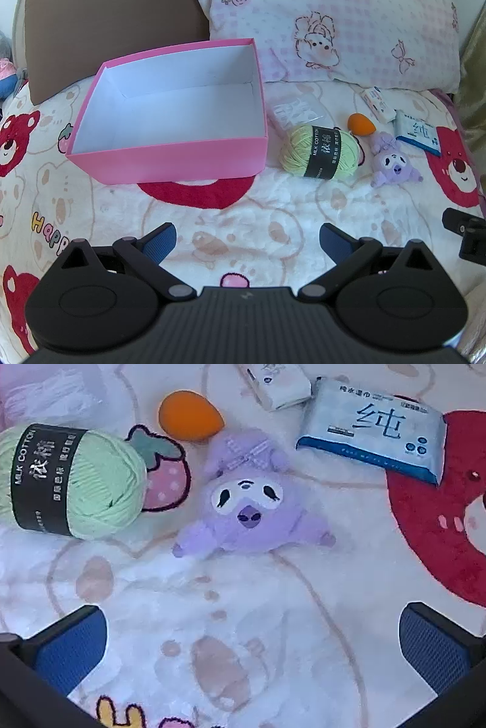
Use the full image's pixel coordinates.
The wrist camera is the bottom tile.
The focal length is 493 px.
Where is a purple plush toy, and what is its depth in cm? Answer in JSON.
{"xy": [248, 505], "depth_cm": 33.1}
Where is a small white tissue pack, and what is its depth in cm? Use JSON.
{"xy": [271, 366], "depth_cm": 41.2}
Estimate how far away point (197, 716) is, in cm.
28.8
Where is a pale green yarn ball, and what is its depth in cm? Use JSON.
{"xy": [67, 482], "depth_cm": 29.6}
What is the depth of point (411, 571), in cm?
34.7
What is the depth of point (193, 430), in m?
0.37
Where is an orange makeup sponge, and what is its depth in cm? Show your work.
Pixel: (189, 416)
Endpoints: (166, 395), (209, 438)
Span in pixels = √((209 - 166)² + (438 - 395)²) = 61 px
Actual span ≈ 4.7 cm
Distance from the camera = focal length × actual span / span in pixels = 493 × 4.7 / 61 = 38.0 cm
